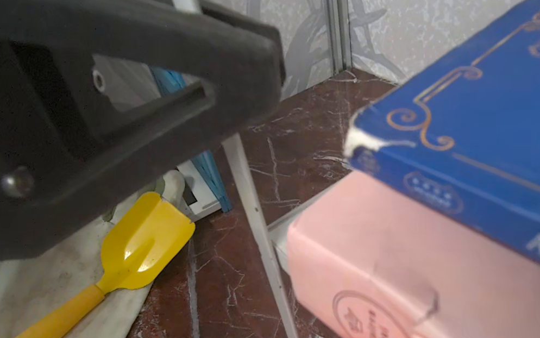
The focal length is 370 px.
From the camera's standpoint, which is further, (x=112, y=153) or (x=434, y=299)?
(x=112, y=153)

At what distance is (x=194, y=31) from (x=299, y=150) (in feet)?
1.393

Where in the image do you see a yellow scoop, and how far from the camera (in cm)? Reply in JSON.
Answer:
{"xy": [88, 295], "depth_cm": 36.2}

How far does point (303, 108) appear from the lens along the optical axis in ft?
1.949

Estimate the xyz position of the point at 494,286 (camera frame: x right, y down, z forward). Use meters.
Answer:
(0.045, 0.022, 0.065)

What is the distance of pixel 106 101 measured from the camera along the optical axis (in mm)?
128

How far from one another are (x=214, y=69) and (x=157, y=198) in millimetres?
339

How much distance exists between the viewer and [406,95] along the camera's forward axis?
9.1 centimetres

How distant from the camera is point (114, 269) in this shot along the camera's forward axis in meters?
0.382

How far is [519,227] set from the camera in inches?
2.43

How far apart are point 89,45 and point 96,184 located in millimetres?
31

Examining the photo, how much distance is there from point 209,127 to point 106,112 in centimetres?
4.8

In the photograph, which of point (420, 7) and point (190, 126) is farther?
point (420, 7)

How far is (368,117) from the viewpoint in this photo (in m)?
0.089

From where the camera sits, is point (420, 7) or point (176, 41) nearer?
point (176, 41)

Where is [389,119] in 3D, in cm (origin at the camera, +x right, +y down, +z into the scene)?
(2.9, -1.1, 8.6)

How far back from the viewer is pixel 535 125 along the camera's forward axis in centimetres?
7.2

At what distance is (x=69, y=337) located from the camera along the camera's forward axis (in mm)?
346
